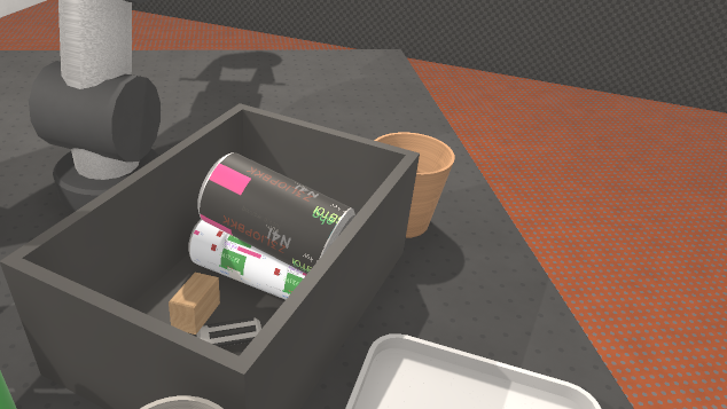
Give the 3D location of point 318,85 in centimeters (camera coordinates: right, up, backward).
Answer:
(-7.5, 19.3, -97.5)

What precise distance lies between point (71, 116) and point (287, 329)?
1.193 ft

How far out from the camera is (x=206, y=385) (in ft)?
1.163

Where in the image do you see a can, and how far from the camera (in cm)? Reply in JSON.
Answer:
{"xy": [271, 211], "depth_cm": 47.1}

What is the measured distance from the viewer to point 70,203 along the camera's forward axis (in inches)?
24.71

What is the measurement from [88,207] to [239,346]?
16.8cm

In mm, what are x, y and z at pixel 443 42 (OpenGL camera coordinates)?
(364, 750, -2859)

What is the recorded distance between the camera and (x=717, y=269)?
5.746 feet

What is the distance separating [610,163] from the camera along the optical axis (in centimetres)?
222.2

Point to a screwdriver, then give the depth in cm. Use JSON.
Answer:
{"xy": [231, 332], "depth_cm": 48.5}

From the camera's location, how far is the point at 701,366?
4.709 ft

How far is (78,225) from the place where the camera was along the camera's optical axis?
0.436 m

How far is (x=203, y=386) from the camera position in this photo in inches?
14.05

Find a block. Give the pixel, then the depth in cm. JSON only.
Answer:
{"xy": [194, 303], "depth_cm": 46.6}

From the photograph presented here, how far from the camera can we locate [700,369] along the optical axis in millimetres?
1426

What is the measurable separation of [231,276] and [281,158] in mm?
143

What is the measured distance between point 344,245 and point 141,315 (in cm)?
15.3
